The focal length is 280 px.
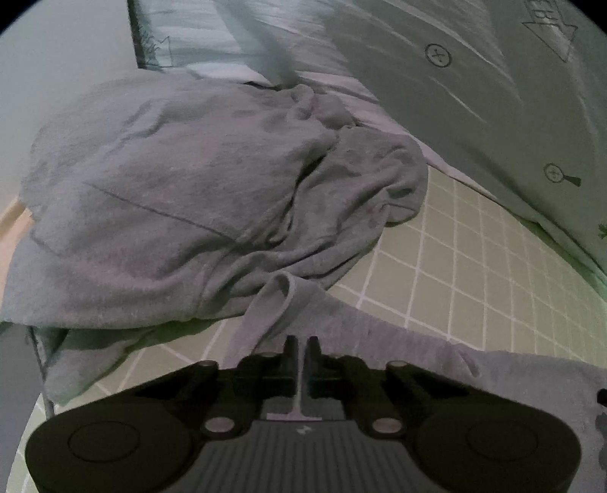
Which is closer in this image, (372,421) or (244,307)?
(372,421)

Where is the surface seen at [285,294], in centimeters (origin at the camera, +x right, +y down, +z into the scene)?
(-0.4, 0.9, 18.4)

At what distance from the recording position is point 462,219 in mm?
291

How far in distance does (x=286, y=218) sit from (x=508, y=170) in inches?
11.96

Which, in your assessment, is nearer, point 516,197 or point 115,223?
point 115,223

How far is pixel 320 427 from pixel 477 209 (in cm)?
36.6

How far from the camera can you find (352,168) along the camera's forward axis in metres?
0.239

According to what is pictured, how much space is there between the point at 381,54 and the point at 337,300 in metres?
0.289

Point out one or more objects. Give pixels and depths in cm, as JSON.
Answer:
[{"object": "flat grey garment", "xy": [493, 374], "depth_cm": 18.9}]

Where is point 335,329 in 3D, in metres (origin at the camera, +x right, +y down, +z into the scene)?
(0.029, 0.032, 0.186)

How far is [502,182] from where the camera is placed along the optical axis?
0.934 feet

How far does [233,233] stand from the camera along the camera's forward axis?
0.170 meters

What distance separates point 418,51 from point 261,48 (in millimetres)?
195

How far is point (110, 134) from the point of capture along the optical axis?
0.198 meters

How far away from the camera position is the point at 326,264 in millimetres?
199

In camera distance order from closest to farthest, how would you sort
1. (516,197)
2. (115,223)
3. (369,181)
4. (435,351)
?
1. (115,223)
2. (435,351)
3. (369,181)
4. (516,197)

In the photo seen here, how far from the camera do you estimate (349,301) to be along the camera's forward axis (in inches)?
8.15

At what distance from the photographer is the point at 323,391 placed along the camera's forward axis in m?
0.093
